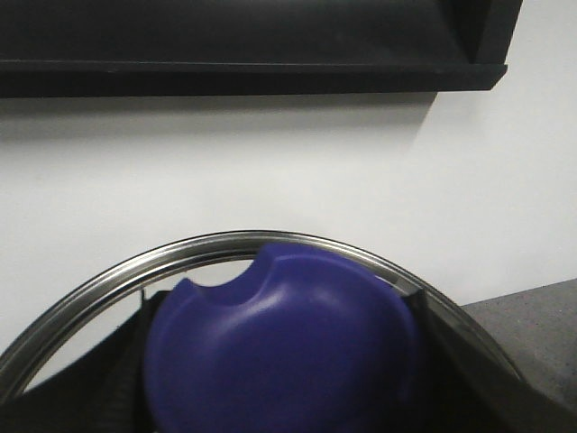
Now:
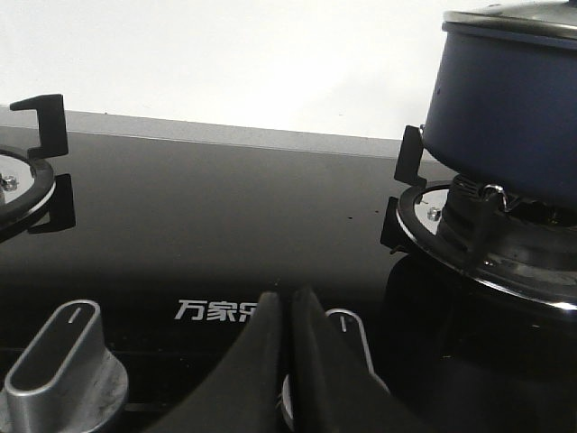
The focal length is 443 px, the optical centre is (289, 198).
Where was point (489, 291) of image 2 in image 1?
out of view
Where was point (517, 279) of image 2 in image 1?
out of view
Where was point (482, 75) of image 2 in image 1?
out of view
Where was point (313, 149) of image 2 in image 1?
out of view
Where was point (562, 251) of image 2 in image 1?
out of view
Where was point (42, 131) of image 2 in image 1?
out of view
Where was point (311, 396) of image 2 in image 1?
on the gripper
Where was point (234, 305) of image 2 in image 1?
out of view
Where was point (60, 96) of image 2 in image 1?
out of view
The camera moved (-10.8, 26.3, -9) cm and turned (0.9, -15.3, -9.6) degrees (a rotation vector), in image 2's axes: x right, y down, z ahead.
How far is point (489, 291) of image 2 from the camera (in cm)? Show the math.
Same point in image 1: out of view, so can't triangulate
Estimated depth ≈ 27.8 cm
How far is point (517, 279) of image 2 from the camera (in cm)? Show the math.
Same point in image 1: out of view, so can't triangulate
Estimated depth ≈ 27.7 cm
